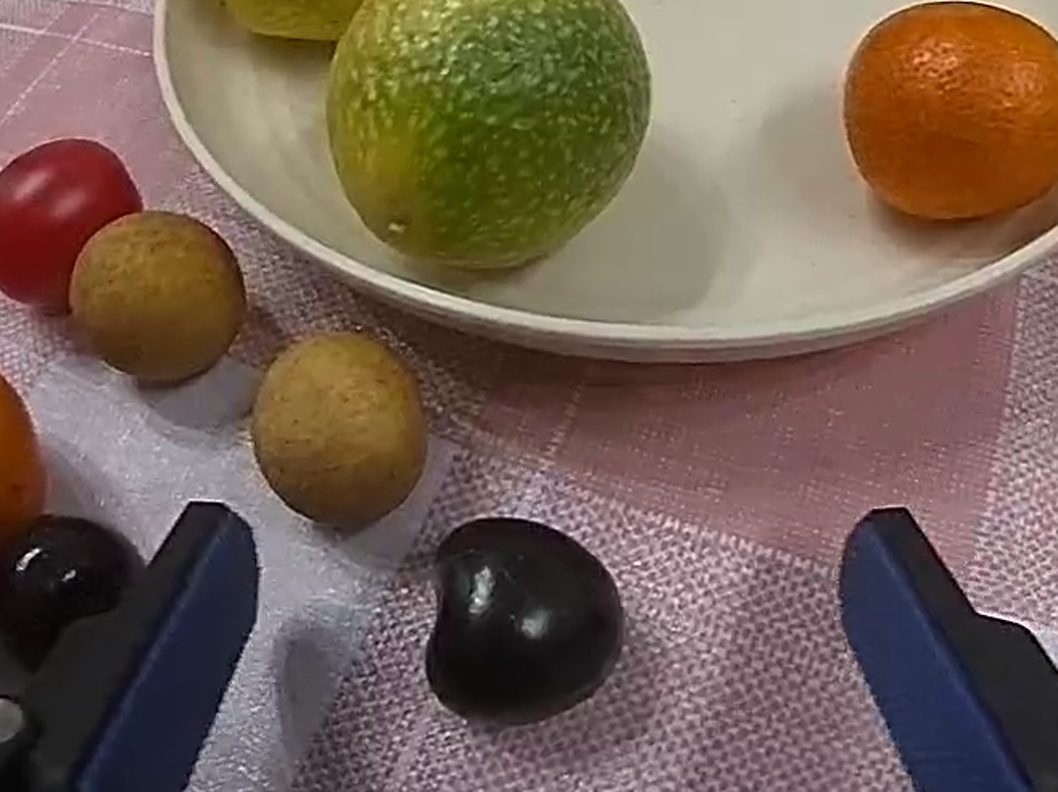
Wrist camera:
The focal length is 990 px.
(1) Someone behind the camera is looking at the brown round fruit at (155,287). Which way should they turn their head to see the dark round fruit at (530,614), right or left? Return JSON.
Solution: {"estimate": "right"}
(2) If the wrist camera were rolled a half turn about its viewing axis before the shot, which side of the dark round fruit at (530,614) would the brown round fruit at (155,287) appear on, right or left? Return JSON.
Solution: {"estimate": "right"}
(3) In a coordinate system for this image where y increases upward, would the brown round fruit at (155,287) get a lower y value than the dark round fruit at (530,614)? Return JSON.
Solution: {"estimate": "no"}
(4) Picture a shutter sliding down over the image from the top. Which gets covered first: the dark round fruit at (530,614) or the brown round fruit at (155,287)? Return JSON.
Solution: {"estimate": "the brown round fruit"}
